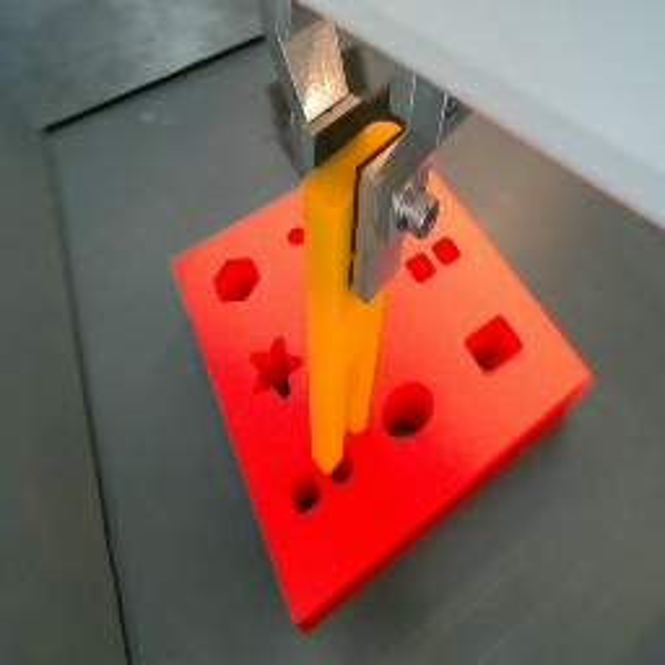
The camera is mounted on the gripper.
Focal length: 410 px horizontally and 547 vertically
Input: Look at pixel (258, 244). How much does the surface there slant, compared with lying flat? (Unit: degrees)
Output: 1
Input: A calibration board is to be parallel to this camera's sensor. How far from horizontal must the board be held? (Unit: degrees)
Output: 33
